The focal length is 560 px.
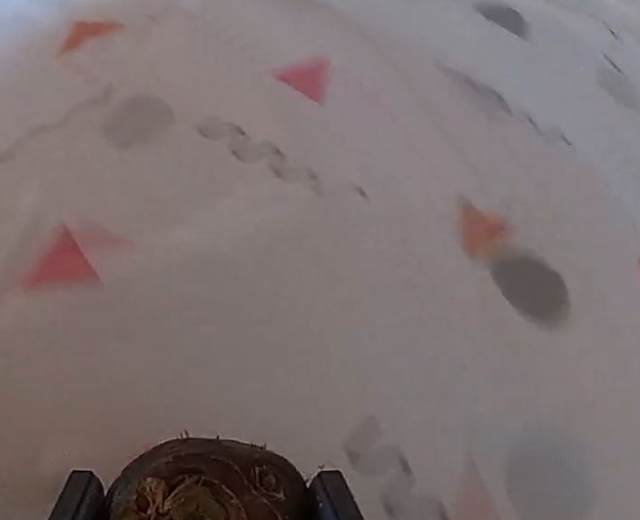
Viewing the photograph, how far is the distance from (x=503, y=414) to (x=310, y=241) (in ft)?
0.253

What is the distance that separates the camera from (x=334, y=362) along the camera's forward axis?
0.490ft

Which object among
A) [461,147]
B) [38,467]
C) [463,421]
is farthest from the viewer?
[461,147]

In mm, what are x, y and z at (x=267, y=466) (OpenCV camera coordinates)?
(-10, 41, 107)

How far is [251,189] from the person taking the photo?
182 mm

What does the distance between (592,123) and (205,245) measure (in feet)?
0.640

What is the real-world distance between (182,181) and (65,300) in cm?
5.8

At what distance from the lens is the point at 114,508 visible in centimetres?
9.5

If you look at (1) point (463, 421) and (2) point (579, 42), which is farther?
(2) point (579, 42)

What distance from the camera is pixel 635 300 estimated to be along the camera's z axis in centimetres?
18.4

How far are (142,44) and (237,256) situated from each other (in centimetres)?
12.5

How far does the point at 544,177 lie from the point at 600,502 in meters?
0.127

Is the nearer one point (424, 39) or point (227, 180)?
point (227, 180)

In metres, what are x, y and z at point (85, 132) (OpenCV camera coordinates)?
(-0.083, -0.049, 0.189)

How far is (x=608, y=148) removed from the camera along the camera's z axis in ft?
0.769

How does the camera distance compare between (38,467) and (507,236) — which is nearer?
(38,467)

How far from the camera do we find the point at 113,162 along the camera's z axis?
0.182 meters

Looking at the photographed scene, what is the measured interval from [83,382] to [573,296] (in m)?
0.158

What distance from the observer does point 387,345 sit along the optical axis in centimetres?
15.6

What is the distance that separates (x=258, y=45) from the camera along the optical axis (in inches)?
9.18

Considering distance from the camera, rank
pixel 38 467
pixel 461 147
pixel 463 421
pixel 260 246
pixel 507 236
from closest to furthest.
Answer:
1. pixel 38 467
2. pixel 463 421
3. pixel 260 246
4. pixel 507 236
5. pixel 461 147

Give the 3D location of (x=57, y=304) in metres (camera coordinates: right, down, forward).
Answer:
(-0.074, 0.012, 0.145)

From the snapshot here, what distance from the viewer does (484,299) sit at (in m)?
0.171
